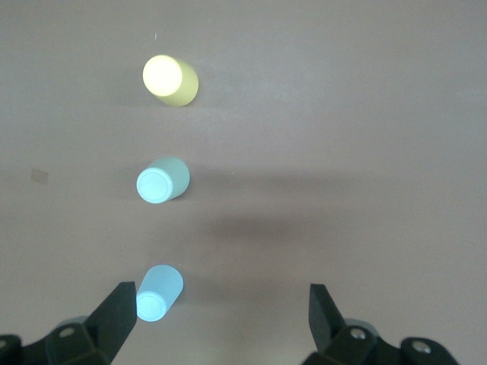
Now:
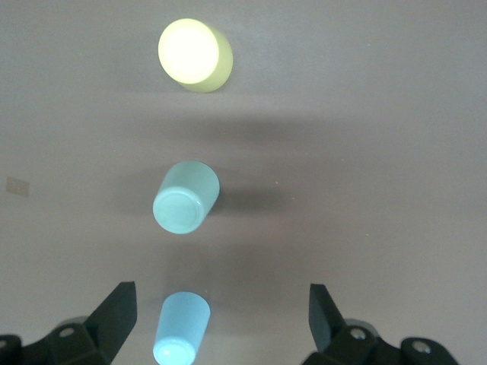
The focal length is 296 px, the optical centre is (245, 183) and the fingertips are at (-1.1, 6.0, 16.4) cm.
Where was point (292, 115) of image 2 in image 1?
[242, 122]
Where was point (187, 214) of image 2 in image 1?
[161, 187]
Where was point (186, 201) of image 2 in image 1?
[160, 178]
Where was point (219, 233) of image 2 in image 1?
[191, 213]
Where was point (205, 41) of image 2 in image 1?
[172, 69]
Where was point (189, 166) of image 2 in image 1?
[165, 159]
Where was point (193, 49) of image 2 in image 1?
[165, 73]
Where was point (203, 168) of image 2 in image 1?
[176, 160]
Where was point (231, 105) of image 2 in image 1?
[198, 115]
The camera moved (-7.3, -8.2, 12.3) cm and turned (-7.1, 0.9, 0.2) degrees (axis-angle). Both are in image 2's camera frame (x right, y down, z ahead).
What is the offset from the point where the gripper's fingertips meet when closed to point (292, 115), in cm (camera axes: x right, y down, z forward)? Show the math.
In image 1: (242, 122)
Lens distortion: small
Without the rotation = (242, 122) rotated by (7.1, -0.9, -0.2) degrees = (237, 83)
Parallax in x = 237 − 292 = -55 px
Pixels from centre = 237 − 245 = -8 px
Depth = (focal length × move right − pixels from centre × move ahead) ÷ parallax = (296 × (-7.3) − (-8) × 12.3) ÷ (-55) = (-2160.8 − (-98.4)) ÷ (-55) = -2062.4 ÷ (-55) = 37.5 cm
Right of the camera = (x − centre x) × depth ÷ focal length = (292 − 245) × 37.5 ÷ 296 = 6.0 cm
Down from the camera = (y − centre y) × depth ÷ focal length = (115 − 183) × 37.5 ÷ 296 = -8.6 cm
From the fingertips = (right, down, depth) − fingertips = (6.0, -8.6, 37.5) − (-1.1, 6.0, 16.4) = (7.1, -14.6, 21.1) cm
Between the fingers? no
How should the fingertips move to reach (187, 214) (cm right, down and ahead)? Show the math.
In image 1: (161, 187)
Lens distortion: small
Without the rotation = (161, 187) rotated by (7.1, -0.9, -0.2) degrees = (155, 150)
Parallax in y = 150 − 214 = -64 px
Pixels from centre = 150 − 183 = -33 px
Depth = (focal length × move down − pixels from centre × move ahead) ÷ parallax = (296 × (-8.2) − (-33) × 12.3) ÷ (-64) = (-2427.2 − (-405.9)) ÷ (-64) = -2021.3 ÷ (-64) = 31.6 cm
Right of the camera = (x − centre x) × depth ÷ focal length = (187 − 245) × 31.6 ÷ 296 = -6.2 cm
Down from the camera = (y − centre y) × depth ÷ focal length = (214 − 183) × 31.6 ÷ 296 = 3.3 cm
From the fingertips = (right, down, depth) − fingertips = (-6.2, 3.3, 31.6) − (-1.1, 6.0, 16.4) = (-5.1, -2.7, 15.2) cm
Between the fingers? no
